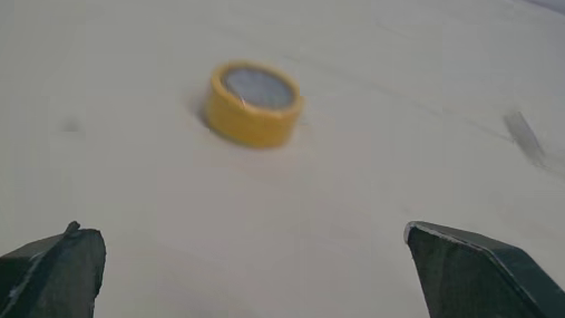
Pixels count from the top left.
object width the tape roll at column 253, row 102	43 mm
